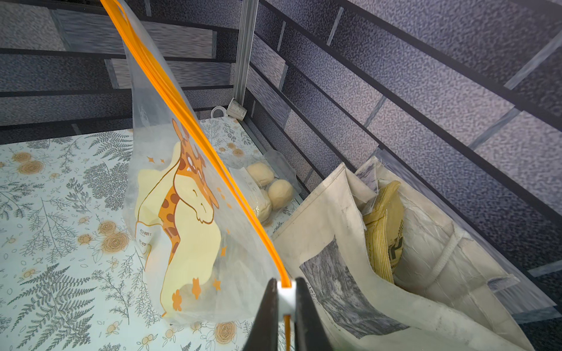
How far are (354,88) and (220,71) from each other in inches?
19.82

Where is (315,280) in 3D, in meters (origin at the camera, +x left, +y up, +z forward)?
(-0.063, -0.191, 0.391)

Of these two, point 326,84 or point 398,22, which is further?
point 326,84

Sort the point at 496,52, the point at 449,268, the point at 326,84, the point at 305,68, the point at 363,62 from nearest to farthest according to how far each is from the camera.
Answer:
the point at 496,52, the point at 449,268, the point at 363,62, the point at 326,84, the point at 305,68

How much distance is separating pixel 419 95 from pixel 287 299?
431mm

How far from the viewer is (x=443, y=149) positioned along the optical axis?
14.49 inches

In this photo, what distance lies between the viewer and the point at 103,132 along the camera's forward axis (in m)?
0.582

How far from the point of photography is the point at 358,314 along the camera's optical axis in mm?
336

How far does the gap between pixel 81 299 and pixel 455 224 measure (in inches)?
27.08

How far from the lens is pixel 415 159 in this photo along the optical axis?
0.407 metres

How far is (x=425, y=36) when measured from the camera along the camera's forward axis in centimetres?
34.5

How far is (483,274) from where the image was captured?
1.042 feet

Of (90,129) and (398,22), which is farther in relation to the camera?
(90,129)

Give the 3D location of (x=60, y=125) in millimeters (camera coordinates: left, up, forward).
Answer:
(630, 136, 552)

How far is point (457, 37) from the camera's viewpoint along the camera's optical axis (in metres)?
0.316

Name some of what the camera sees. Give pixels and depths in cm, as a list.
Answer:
- white slider [285,298]: 8.5 cm

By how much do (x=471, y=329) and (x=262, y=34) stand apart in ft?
2.572

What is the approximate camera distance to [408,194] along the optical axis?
16.77 inches
